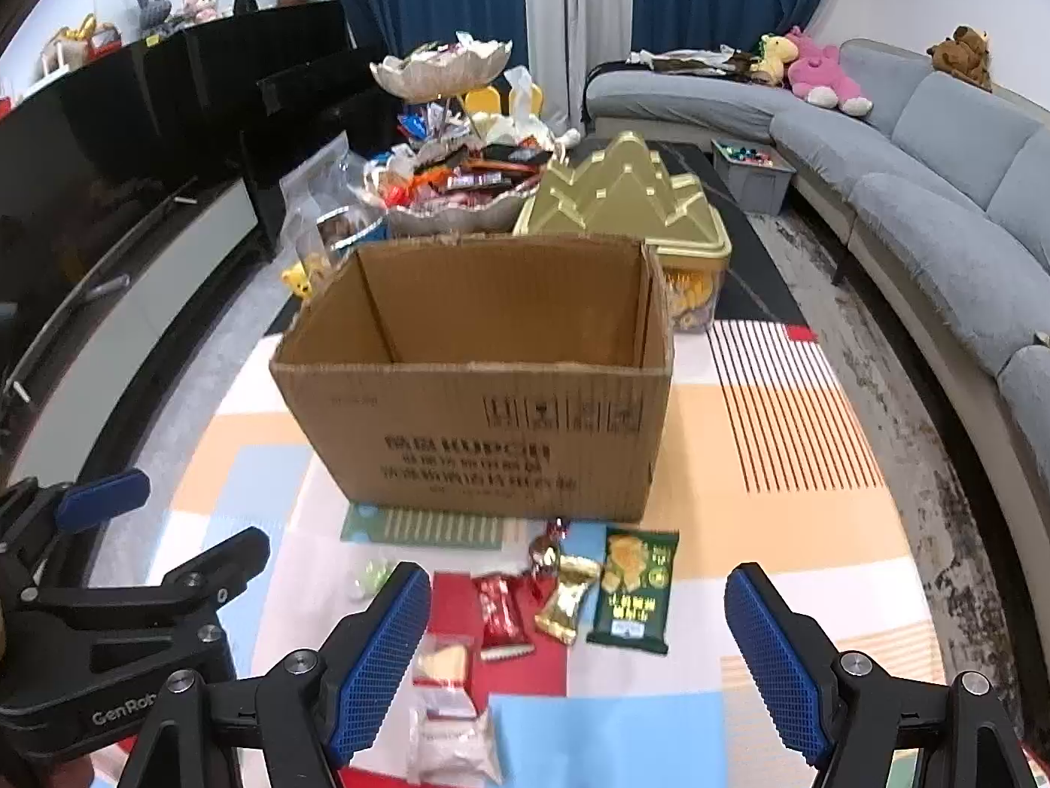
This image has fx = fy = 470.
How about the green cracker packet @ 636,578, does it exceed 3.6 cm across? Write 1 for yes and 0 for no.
1
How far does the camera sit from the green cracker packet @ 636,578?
approximately 30.5 cm
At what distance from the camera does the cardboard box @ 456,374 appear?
approximately 22.5 cm
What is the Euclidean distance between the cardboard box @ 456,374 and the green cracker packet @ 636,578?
approximately 18.1 cm
